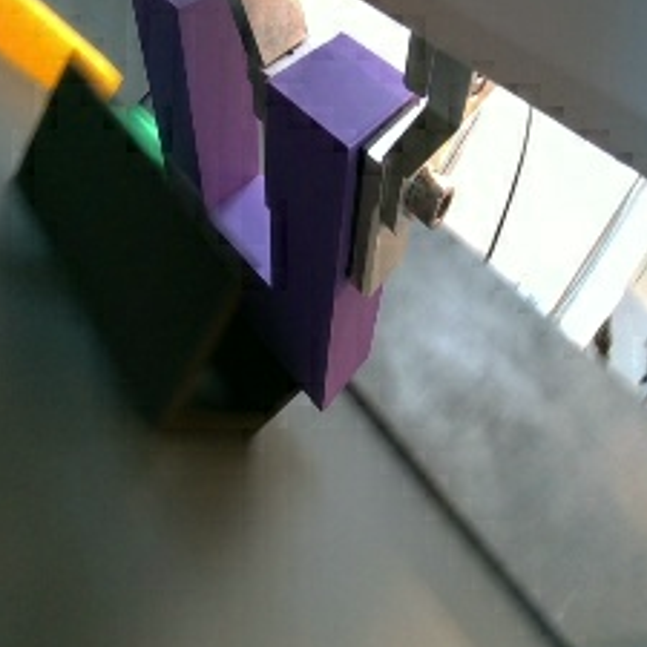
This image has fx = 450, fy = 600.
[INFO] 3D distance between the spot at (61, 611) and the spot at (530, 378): 0.38 m
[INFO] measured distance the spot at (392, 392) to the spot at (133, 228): 0.25 m
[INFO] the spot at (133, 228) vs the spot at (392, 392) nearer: the spot at (133, 228)
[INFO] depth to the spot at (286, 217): 0.13 m
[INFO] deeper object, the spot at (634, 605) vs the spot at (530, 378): the spot at (530, 378)
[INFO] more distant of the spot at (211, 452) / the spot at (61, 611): the spot at (211, 452)
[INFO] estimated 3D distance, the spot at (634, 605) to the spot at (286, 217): 0.31 m
